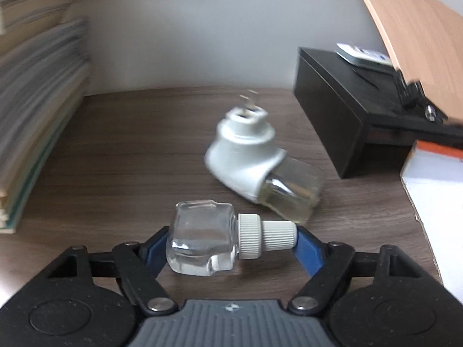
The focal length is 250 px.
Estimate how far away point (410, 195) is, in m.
0.211
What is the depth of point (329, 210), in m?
0.201
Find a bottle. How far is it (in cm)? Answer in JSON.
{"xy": [206, 239], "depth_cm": 12.6}
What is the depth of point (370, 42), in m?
0.326
